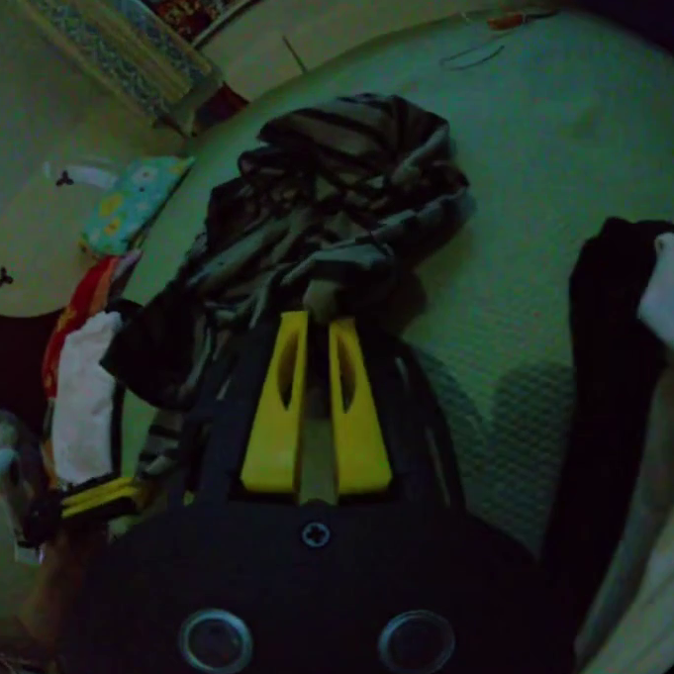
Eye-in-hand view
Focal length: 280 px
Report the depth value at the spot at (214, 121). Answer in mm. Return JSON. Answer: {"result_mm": 1391}
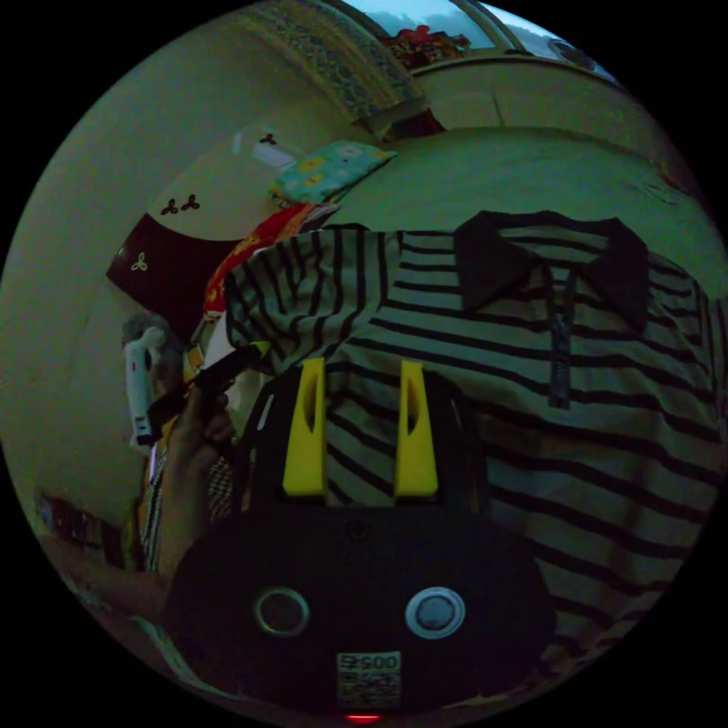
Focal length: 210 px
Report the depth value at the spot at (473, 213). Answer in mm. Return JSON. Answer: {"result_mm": 350}
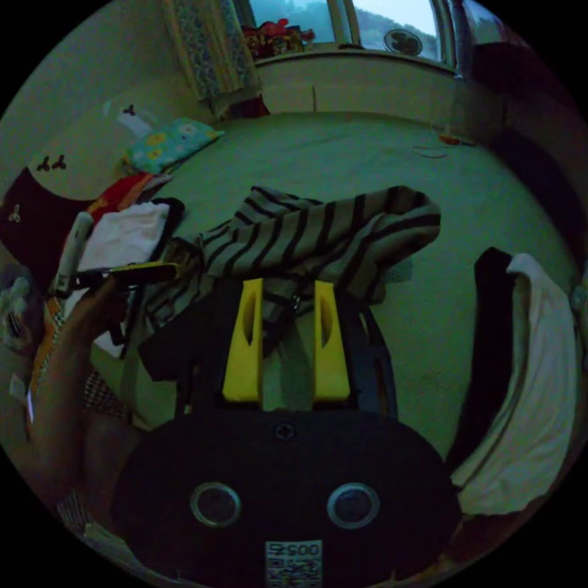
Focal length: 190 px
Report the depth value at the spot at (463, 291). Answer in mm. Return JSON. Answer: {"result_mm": 263}
